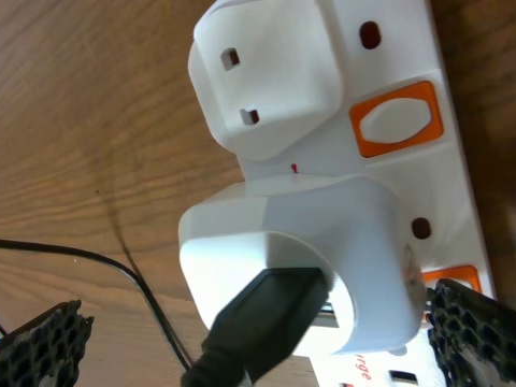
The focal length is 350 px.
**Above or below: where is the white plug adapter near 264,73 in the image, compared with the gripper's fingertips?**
above

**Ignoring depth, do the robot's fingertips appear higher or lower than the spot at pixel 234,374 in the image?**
higher

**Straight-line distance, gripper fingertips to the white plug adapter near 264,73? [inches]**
2.8in

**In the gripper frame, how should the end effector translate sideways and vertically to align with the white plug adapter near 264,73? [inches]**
right 0.3in, then up 2.4in

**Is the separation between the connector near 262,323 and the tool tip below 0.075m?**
yes

